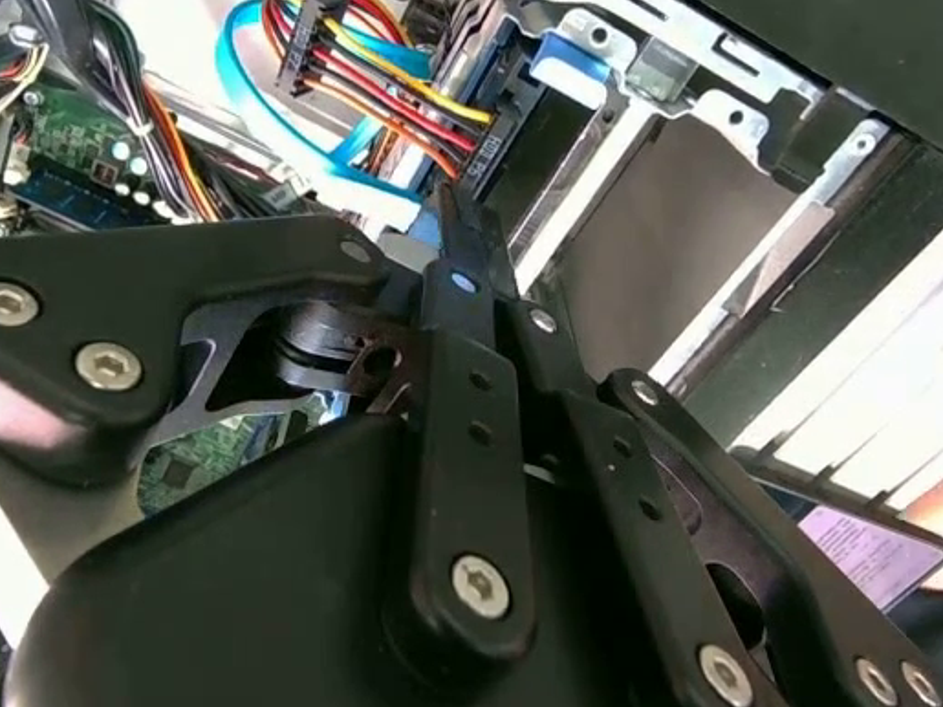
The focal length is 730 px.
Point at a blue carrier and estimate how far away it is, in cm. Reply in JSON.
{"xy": [570, 52], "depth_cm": 15.4}
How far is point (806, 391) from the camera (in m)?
0.38
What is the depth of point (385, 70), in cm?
16.3
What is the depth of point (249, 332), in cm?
10.9
